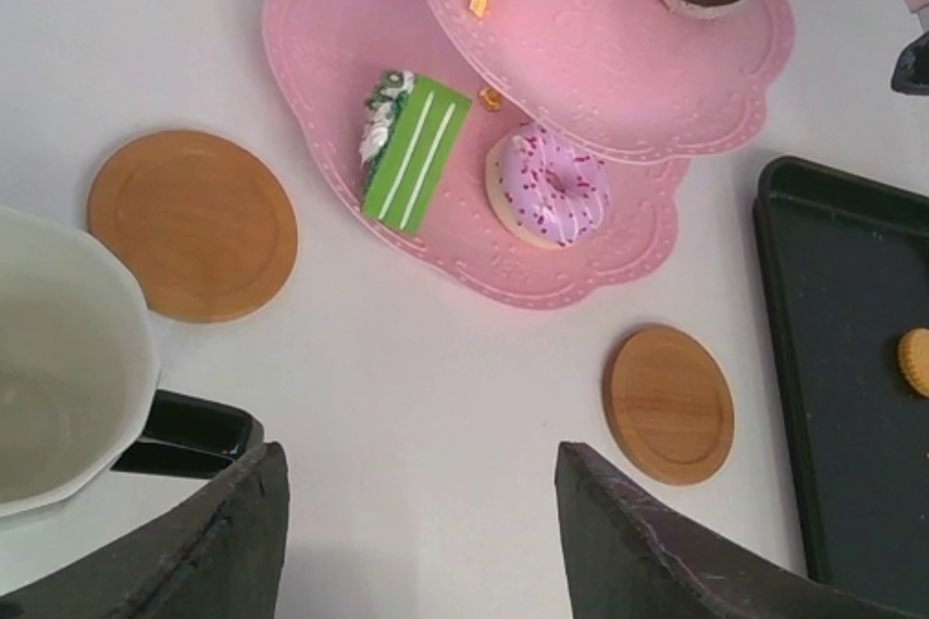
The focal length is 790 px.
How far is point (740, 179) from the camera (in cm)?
52.3
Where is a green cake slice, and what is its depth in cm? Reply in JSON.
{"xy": [417, 109], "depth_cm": 36.4}
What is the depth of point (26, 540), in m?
0.287
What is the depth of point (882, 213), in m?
0.574
